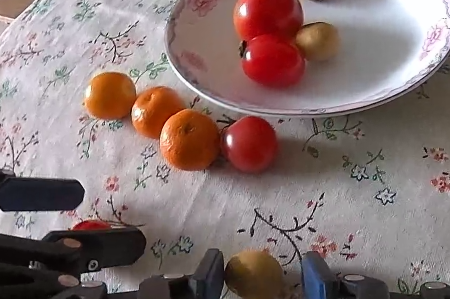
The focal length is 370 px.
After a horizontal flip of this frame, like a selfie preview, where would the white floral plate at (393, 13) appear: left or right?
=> left
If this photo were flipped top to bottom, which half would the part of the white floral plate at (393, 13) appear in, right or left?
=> right
